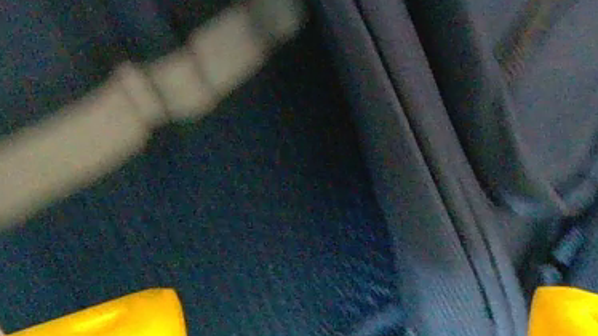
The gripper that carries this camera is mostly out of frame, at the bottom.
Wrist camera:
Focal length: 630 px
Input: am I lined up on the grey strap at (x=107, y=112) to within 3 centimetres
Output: No.
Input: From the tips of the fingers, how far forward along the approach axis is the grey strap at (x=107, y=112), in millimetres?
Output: Approx. 33 millimetres.
